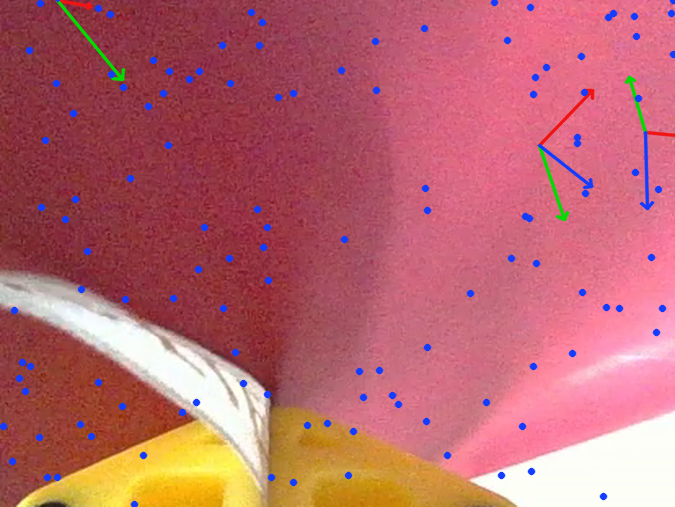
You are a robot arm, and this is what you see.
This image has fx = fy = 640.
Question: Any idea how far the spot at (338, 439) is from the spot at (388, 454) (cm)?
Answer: 0.7 cm

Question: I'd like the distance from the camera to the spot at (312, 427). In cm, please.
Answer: 8.4 cm

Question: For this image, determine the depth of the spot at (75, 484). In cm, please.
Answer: 6.7 cm

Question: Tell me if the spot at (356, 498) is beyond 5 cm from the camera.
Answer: yes

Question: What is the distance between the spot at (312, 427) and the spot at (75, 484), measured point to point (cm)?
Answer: 3.0 cm

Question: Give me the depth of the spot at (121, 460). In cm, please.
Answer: 7.3 cm

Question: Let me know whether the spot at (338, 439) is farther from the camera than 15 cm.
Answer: no

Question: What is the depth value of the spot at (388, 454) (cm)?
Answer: 7.8 cm

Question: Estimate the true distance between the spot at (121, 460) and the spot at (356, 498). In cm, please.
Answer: 2.7 cm

